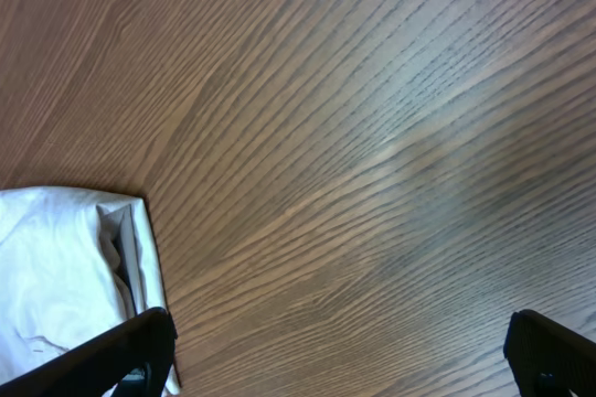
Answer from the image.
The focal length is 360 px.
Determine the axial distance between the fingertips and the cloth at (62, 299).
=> Close to 223 millimeters.
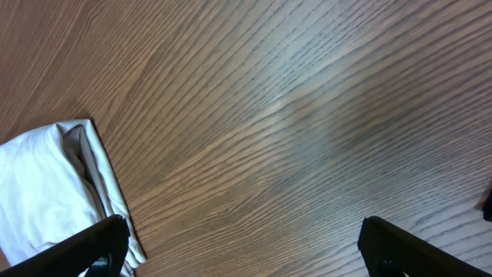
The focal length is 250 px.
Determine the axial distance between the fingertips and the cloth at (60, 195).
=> Close to 210 millimeters.
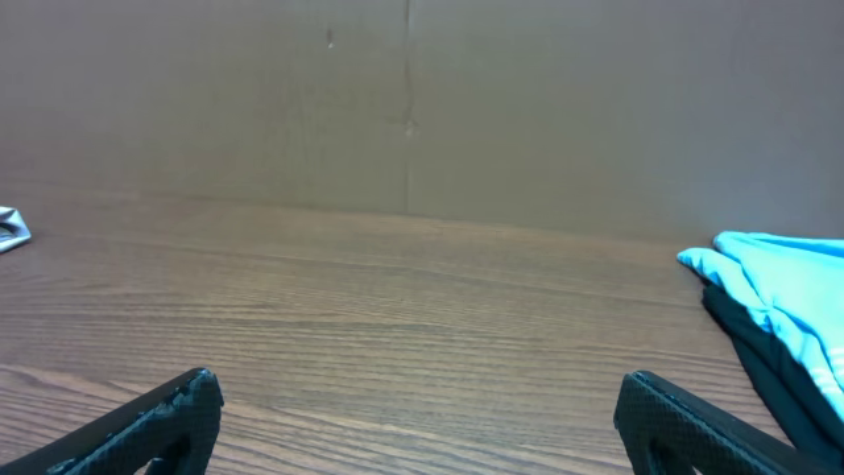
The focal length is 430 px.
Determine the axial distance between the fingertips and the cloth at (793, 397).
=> Close to 182 millimeters.
